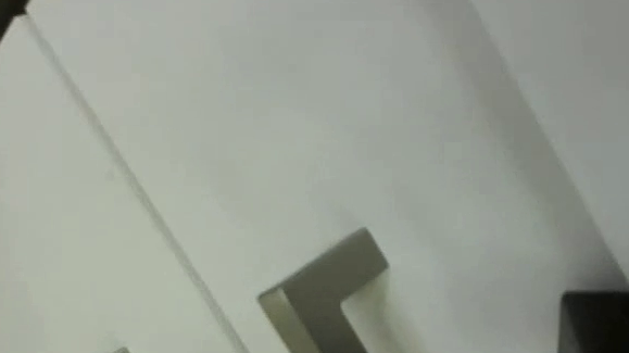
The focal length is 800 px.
1. How far away from the viewer does the top drawer near column 272, row 126 sit in cm?
21.9 cm.
2. What is the depth value of the slim metal bar handle near column 324, row 310 in cm?
19.5 cm.
3. Which is the more distant of the point at column 176, row 276 and the point at column 462, row 217?
The point at column 176, row 276.
4. Please compare the point at column 395, row 300 and the point at column 181, row 244 and say which is nearer to the camera.
The point at column 395, row 300.
